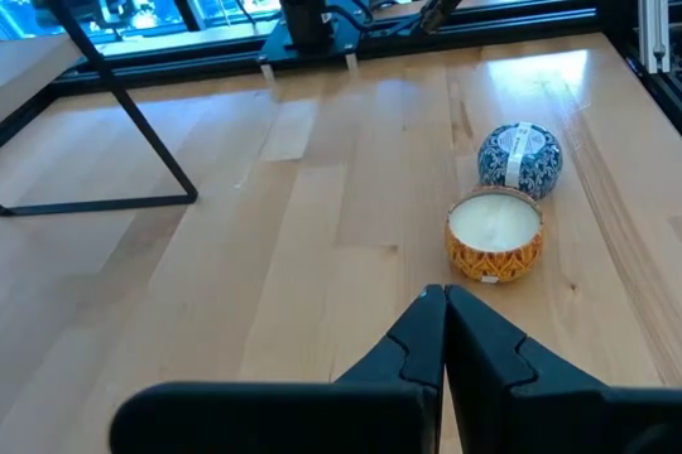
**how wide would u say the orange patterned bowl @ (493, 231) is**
roughly 59 mm

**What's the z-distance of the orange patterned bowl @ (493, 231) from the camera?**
roughly 252 mm

